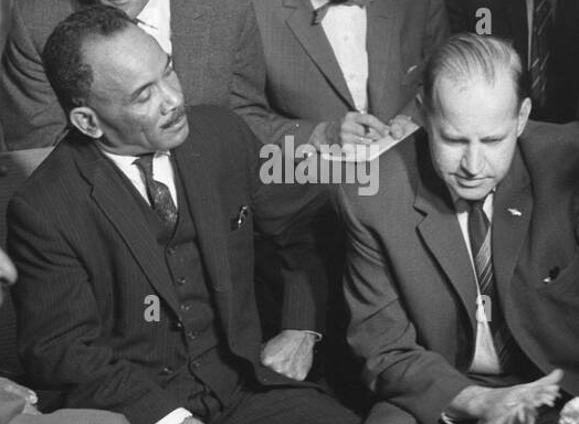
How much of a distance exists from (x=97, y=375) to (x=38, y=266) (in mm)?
250

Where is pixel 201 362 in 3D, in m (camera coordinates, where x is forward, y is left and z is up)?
(3.00, 0.18, -0.31)

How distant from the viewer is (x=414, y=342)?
9.66 ft

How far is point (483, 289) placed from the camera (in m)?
2.95

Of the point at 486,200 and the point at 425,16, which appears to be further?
the point at 425,16

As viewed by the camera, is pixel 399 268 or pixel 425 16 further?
pixel 425 16

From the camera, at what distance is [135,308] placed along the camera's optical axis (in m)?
2.95

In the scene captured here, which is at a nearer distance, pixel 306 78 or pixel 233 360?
pixel 233 360

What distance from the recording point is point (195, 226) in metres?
3.03

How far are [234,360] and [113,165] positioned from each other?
483mm

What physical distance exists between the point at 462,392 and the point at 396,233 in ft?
1.17

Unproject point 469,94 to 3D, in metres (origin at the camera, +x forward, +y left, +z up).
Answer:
(2.76, -0.34, 0.22)

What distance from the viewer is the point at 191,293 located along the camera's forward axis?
302 centimetres

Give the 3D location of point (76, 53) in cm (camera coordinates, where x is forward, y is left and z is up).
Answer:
(293, 43, 32)

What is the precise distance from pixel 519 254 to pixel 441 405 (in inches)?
14.0

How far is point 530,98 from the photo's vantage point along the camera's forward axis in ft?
12.1

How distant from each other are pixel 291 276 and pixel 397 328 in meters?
0.40

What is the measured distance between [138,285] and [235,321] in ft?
0.77

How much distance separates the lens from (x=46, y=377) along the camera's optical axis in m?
2.83

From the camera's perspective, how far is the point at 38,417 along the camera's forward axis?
8.52 ft

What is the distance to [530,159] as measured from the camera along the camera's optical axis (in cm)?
295
